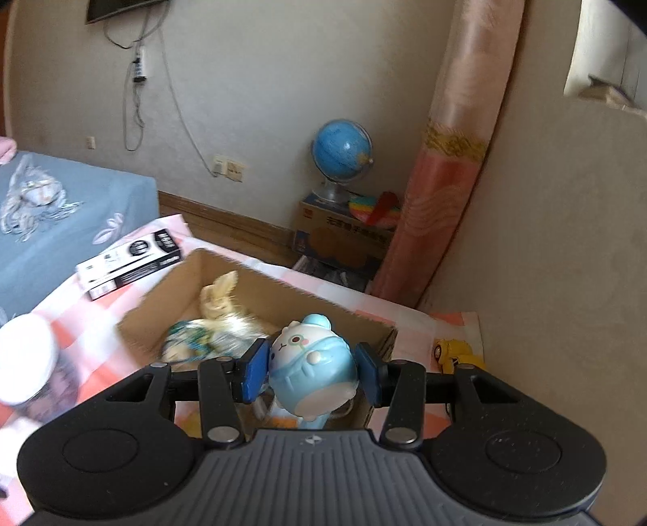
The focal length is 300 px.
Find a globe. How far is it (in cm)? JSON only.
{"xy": [342, 147], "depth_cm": 87.4}
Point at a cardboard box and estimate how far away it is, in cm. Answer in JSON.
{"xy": [275, 302], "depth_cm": 31.0}
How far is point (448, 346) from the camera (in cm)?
33.0
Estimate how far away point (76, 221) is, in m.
0.578
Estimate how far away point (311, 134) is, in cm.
107.1
